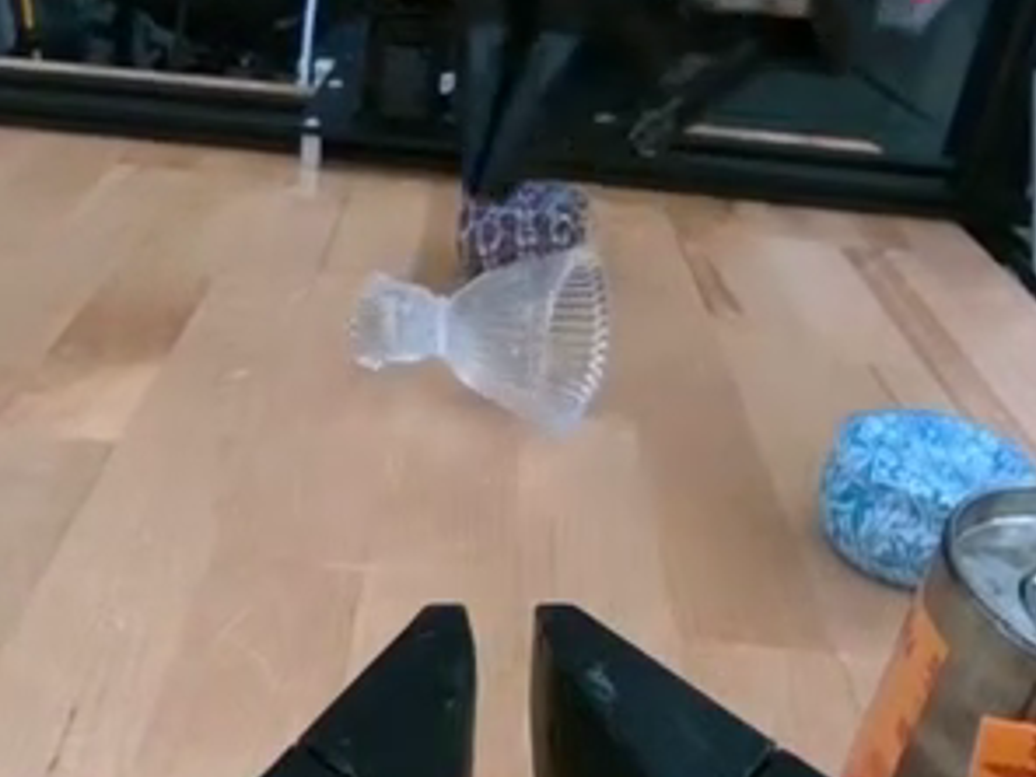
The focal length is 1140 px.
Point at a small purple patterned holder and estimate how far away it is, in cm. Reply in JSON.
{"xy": [512, 229], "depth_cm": 50.7}
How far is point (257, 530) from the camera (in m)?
0.371
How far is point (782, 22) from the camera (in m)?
0.354
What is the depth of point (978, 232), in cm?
71.0
